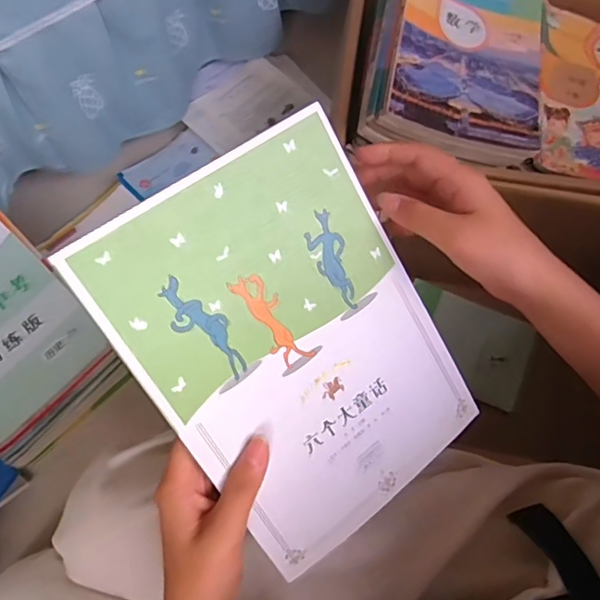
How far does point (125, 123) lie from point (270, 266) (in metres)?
0.703

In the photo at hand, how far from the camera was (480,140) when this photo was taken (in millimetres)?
600

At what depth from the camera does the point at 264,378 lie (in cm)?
31.2

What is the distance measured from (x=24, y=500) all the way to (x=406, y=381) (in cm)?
68.6

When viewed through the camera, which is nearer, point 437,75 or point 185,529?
point 185,529

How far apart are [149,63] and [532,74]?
574 mm

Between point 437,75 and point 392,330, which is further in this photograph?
point 437,75

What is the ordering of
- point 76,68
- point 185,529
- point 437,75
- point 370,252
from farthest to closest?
point 76,68 > point 437,75 > point 370,252 > point 185,529

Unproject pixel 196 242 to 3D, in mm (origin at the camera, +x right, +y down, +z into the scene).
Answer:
(-56, -32, 286)

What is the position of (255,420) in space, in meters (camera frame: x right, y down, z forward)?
(-0.026, 0.070, 0.312)

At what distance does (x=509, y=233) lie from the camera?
309 mm

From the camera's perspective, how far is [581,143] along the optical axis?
64.2 cm

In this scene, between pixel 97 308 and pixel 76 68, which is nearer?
pixel 97 308

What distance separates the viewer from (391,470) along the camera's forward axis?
0.347 m

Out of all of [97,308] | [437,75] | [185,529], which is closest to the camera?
[97,308]

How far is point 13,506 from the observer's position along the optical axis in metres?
0.779

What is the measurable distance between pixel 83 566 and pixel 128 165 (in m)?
0.737

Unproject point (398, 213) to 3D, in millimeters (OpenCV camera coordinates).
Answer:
(61, -54, 323)

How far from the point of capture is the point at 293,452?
32.1cm

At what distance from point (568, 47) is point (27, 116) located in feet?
2.495

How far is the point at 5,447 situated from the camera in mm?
719

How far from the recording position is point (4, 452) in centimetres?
72.0

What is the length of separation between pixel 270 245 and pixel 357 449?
141mm
